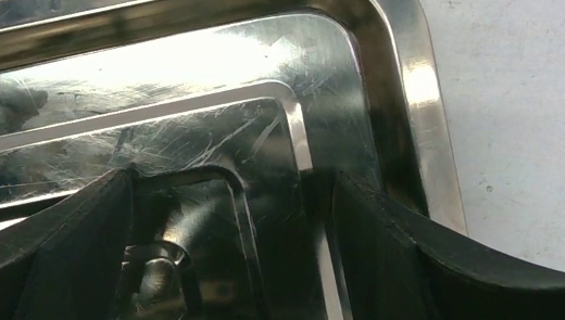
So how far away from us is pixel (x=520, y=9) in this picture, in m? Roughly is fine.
0.16 meters
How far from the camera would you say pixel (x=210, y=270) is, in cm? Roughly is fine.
15 centimeters
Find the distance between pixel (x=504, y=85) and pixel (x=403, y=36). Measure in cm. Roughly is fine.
4 centimeters
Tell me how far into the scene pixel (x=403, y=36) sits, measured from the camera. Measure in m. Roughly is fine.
0.15 meters
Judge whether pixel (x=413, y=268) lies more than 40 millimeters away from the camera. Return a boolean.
true
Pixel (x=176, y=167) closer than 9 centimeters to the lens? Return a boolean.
false
